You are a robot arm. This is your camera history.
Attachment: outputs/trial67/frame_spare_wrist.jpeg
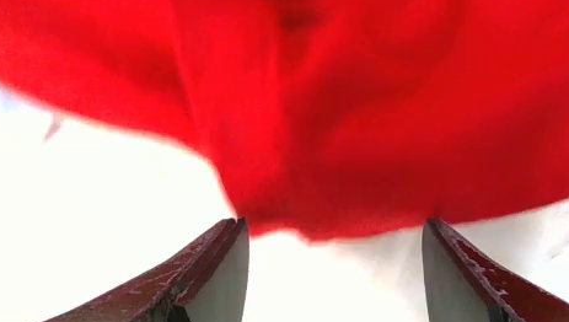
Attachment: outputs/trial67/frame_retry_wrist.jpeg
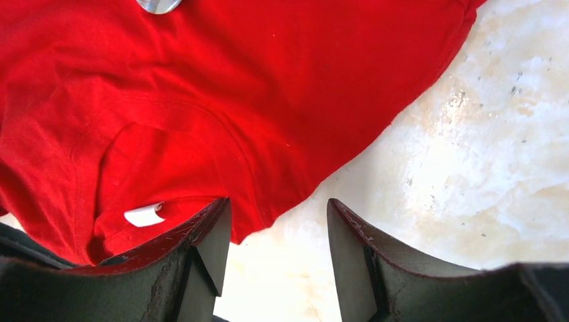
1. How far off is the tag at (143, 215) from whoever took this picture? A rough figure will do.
208 millimeters
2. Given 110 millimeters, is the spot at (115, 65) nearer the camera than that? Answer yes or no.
no
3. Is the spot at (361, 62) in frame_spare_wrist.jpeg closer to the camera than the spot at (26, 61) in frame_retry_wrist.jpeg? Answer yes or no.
yes
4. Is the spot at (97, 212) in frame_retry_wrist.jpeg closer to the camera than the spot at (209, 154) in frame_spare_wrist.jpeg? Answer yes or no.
no
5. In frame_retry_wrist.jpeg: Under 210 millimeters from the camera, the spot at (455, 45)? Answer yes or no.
yes
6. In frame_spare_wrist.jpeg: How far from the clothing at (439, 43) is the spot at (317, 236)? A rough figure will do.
73 millimeters
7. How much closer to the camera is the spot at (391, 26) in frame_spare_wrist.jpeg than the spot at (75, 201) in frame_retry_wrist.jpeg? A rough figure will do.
84 millimeters
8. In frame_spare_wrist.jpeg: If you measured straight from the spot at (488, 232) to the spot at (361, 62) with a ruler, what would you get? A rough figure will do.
65 millimeters
